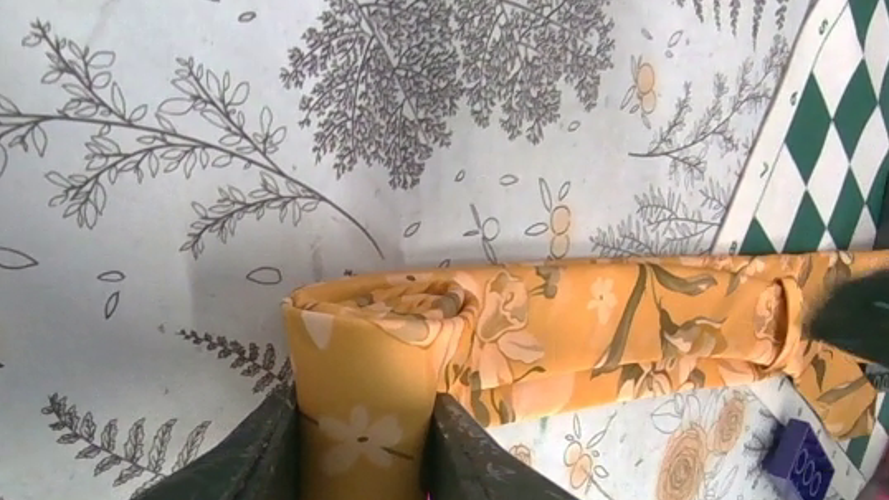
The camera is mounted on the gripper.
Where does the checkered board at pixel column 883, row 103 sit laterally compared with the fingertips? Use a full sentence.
Relative to the jaws, the side-to-side position of the checkered board at pixel column 883, row 103 is 27.1 centimetres right.
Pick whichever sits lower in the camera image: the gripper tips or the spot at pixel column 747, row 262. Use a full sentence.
In the camera image, the gripper tips appear lower than the spot at pixel column 747, row 262.
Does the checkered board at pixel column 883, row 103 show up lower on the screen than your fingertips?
No.
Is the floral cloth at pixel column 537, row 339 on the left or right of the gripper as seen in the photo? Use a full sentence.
The lateral correction needed for the floral cloth at pixel column 537, row 339 is to the right.
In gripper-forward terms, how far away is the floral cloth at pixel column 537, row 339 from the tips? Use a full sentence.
Only counting the approach direction, the floral cloth at pixel column 537, row 339 is forward of the fingertip plane by 4.7 centimetres.
